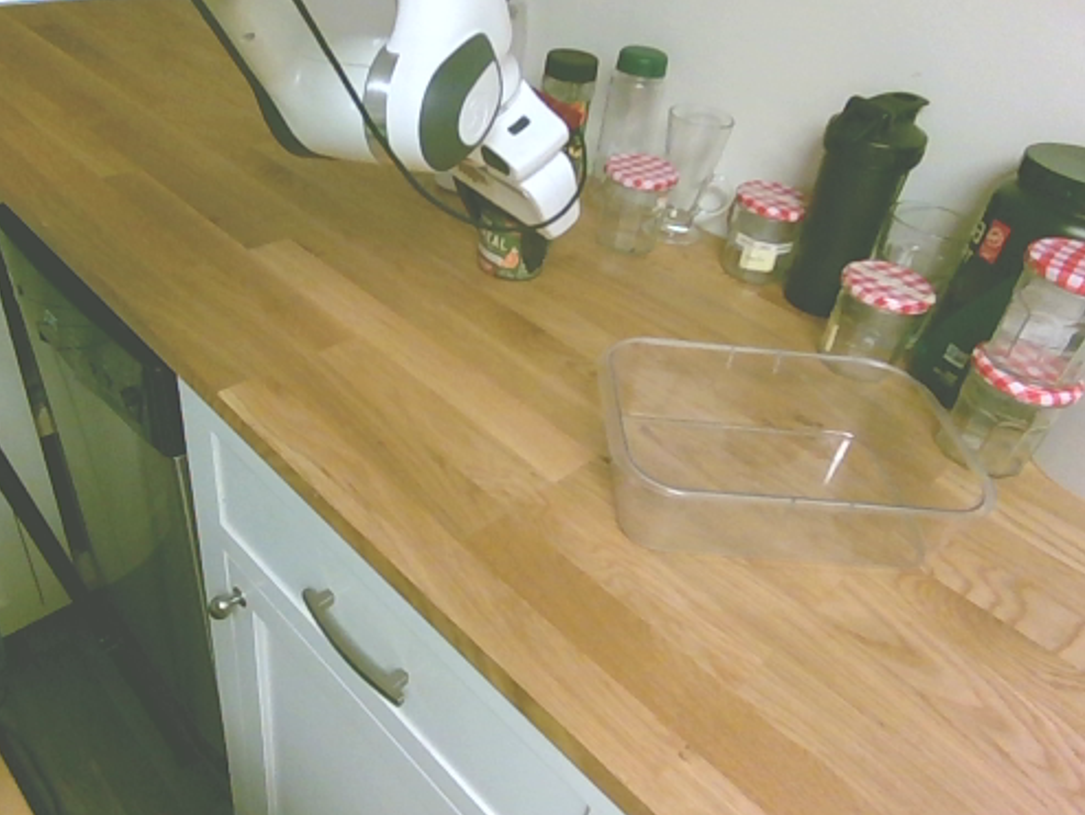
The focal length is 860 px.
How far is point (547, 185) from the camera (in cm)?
73.9
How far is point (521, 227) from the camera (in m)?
0.838
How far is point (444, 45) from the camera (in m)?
0.615
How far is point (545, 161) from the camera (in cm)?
72.6
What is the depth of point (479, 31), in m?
0.636
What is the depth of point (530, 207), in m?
0.775
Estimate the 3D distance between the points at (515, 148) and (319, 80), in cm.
17.2
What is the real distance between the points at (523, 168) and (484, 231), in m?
0.214
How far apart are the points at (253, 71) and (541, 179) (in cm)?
25.1
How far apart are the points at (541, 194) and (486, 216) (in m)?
0.182
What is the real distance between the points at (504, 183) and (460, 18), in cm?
18.4
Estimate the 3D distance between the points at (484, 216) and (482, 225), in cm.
1.0
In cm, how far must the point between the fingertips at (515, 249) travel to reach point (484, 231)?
3.9
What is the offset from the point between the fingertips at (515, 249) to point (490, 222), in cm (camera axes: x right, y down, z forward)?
-2.6, -2.9, 0.5
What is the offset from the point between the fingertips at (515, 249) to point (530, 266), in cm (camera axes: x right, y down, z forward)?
1.4, 2.3, -3.2
